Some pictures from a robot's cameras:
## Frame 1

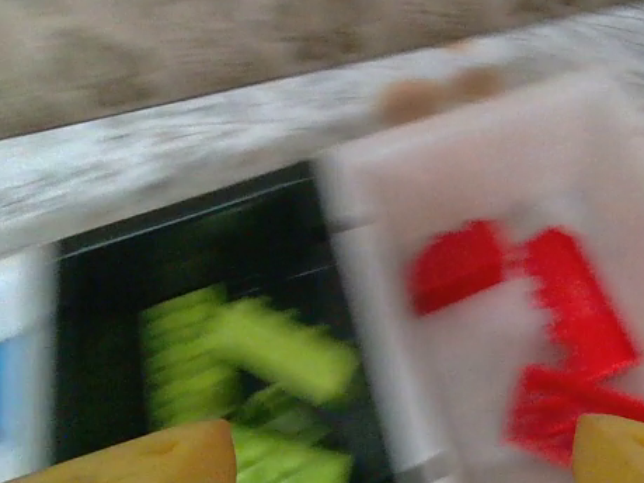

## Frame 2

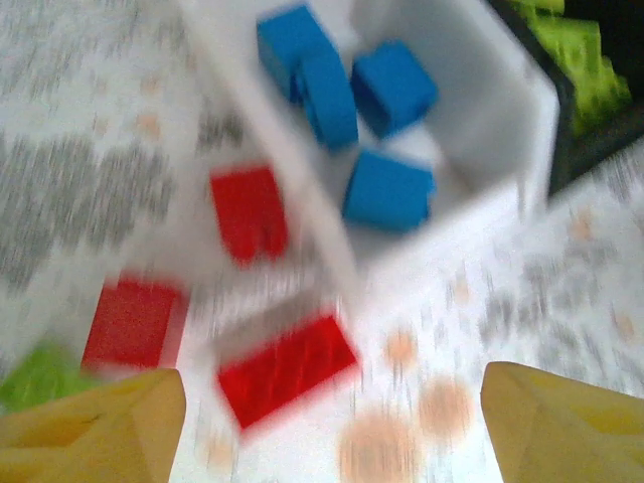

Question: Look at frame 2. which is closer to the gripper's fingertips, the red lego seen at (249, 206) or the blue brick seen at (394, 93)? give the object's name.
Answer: red lego

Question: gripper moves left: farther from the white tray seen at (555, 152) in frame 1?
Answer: yes

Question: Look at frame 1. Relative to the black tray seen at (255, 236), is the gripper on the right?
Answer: yes

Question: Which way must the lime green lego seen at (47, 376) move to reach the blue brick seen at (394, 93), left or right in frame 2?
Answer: right

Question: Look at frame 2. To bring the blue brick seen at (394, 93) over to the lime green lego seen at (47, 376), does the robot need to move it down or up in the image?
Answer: down

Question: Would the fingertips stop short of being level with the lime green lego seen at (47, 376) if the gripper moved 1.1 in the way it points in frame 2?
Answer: yes

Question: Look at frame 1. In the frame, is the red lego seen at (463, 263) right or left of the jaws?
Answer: right

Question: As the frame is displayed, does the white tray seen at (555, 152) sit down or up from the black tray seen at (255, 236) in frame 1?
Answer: up

